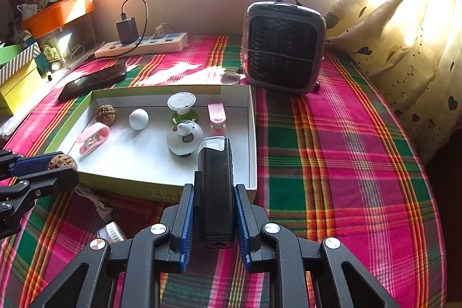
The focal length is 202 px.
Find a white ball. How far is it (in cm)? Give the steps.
Pixel: (139, 118)
Edges: (131, 127), (146, 111)
Apparent size = √((146 − 131)² + (127 − 111)²) = 22 px
Real size ≈ 2.7 cm
Depth = focal length × real size ÷ apparent size = 202 × 2.7 ÷ 22 = 24.8 cm
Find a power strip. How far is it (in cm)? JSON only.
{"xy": [142, 46], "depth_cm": 42.9}
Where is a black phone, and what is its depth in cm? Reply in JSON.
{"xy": [93, 80], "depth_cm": 34.7}
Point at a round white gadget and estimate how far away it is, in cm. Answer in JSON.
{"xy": [185, 138], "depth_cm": 20.9}
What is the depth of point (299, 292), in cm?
4.4
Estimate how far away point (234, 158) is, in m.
0.21
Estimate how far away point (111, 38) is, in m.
0.58
